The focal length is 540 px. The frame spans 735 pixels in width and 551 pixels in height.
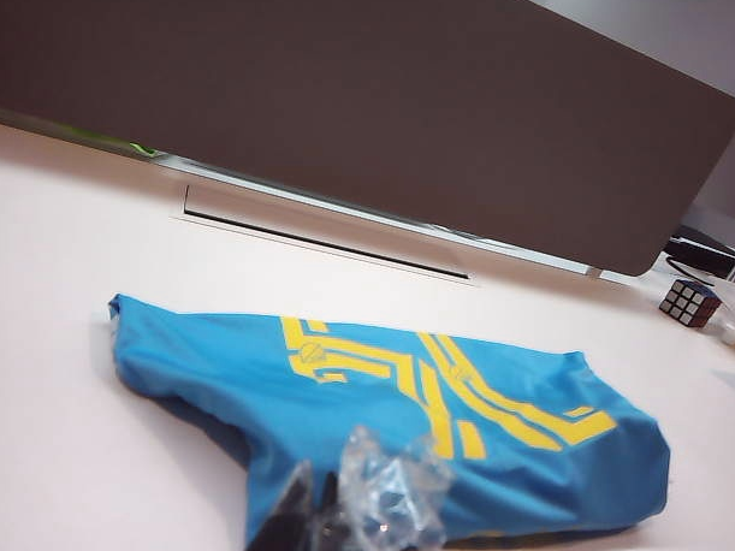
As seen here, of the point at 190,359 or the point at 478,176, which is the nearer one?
the point at 190,359

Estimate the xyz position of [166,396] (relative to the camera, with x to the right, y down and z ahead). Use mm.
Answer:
(-128, 77, 351)

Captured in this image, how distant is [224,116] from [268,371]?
42.9cm

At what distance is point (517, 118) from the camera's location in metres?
0.759

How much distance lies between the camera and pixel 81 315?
40.2 centimetres

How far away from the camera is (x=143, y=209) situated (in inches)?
23.31

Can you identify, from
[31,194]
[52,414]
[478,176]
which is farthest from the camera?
[478,176]

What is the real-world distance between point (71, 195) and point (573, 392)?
532mm

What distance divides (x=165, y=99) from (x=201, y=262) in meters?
0.270

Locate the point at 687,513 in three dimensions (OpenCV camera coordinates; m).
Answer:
(0.255, 0.190, 0.436)

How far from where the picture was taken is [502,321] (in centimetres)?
64.8

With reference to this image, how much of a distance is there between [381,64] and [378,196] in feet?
0.605

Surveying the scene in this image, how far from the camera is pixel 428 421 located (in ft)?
1.200

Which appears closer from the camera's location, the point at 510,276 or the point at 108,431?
the point at 108,431

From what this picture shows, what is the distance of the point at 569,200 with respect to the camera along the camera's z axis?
33.18 inches

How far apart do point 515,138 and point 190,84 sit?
441 mm

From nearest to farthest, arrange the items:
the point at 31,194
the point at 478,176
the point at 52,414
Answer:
the point at 52,414 < the point at 31,194 < the point at 478,176

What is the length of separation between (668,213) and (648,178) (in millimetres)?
81

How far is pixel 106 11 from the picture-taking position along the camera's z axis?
0.620 meters

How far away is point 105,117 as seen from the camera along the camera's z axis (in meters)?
0.685

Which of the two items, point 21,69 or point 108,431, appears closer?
point 108,431

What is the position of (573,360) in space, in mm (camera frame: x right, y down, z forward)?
(216, 89, 574)

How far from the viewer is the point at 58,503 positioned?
267 millimetres
